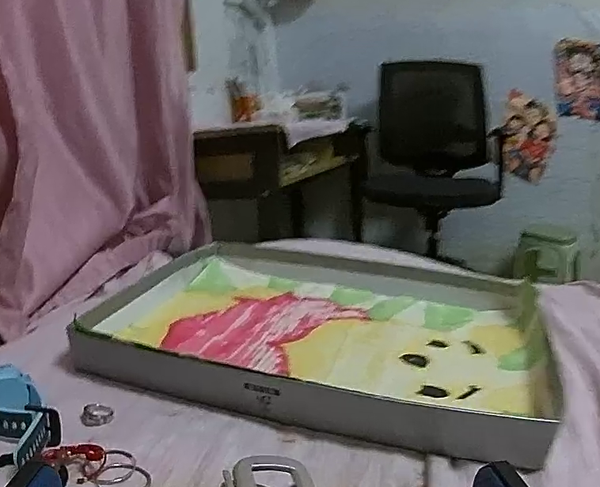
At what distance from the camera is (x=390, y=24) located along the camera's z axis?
2018 mm

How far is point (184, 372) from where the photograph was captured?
0.295m

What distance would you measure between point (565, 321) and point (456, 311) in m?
0.120

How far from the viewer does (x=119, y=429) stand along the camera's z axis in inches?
10.23

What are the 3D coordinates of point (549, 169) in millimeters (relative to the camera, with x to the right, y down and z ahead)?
(1105, -365, 1952)

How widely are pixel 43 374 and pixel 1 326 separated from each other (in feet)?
1.291

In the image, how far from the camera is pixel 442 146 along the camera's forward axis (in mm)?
1887

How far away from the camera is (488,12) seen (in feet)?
6.136

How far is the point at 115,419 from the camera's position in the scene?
27.1 centimetres

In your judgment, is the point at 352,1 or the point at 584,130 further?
the point at 352,1

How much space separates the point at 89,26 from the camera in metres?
0.868

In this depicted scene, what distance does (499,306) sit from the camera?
45.7 centimetres

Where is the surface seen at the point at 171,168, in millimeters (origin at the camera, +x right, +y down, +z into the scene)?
(-293, -179, 1094)

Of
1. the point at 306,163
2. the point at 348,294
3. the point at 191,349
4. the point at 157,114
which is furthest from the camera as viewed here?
the point at 306,163

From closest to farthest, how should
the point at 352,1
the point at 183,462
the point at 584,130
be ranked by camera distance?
the point at 183,462, the point at 584,130, the point at 352,1

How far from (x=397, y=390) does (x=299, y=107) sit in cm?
160.6

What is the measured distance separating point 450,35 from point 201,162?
1407 mm

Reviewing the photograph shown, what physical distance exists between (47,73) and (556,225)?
201.8 centimetres

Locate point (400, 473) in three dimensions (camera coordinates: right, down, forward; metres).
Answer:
(0.057, 0.122, 0.238)

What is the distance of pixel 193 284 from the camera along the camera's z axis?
1.652ft

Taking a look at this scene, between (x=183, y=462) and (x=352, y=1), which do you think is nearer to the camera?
(x=183, y=462)

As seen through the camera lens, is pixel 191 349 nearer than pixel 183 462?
No

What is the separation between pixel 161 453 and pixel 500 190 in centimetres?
160.0
